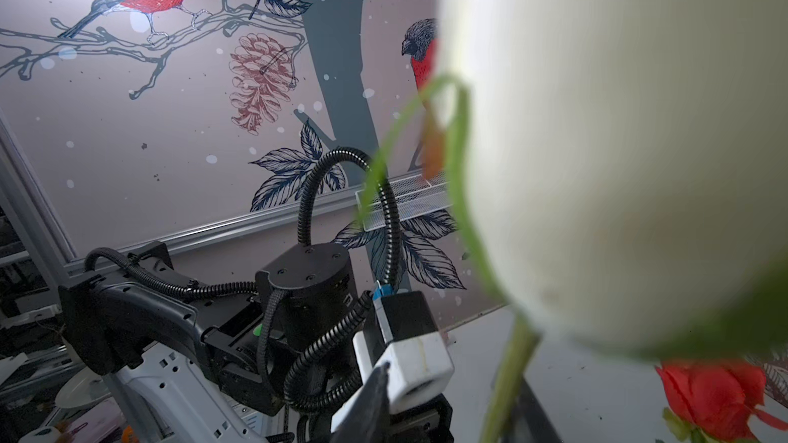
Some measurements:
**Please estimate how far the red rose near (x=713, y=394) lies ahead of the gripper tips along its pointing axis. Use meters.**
0.080

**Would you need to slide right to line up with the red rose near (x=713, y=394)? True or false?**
true

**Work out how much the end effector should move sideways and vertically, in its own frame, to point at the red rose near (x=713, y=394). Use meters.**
right: 0.181 / down: 0.130

